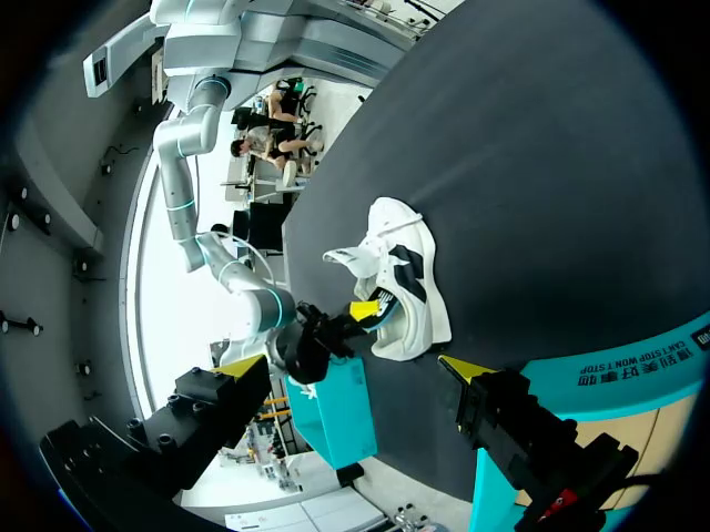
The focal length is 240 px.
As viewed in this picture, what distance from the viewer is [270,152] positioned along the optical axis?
268.3 cm

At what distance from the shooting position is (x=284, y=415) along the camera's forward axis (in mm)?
2593

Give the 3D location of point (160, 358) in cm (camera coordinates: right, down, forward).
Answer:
(-260.8, 117.8, 221.0)

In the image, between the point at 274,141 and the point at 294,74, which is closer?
the point at 294,74

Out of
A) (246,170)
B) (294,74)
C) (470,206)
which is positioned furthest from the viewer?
(246,170)

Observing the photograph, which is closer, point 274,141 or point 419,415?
point 419,415

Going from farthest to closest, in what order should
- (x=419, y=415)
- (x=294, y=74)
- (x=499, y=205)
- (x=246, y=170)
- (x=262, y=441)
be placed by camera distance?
(x=246, y=170) → (x=262, y=441) → (x=294, y=74) → (x=419, y=415) → (x=499, y=205)

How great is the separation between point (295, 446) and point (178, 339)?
2315 mm

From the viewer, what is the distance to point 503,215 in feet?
0.856

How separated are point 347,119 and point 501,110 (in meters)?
2.339

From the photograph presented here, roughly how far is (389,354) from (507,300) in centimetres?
18.5

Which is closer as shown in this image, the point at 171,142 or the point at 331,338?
the point at 331,338

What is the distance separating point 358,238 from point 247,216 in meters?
1.768

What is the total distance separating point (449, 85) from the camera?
292 mm

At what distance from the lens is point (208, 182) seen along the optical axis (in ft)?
10.145

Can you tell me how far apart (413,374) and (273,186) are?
3.369 meters

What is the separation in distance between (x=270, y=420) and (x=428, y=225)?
10.005ft

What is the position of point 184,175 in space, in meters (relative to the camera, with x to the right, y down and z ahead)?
(-0.451, -0.258, 0.471)

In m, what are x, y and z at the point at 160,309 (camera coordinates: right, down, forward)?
(-2.633, 0.521, 2.377)

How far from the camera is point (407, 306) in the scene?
32.9cm

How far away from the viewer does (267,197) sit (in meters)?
3.191

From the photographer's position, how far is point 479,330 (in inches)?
11.75

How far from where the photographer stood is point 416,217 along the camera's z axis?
374 millimetres
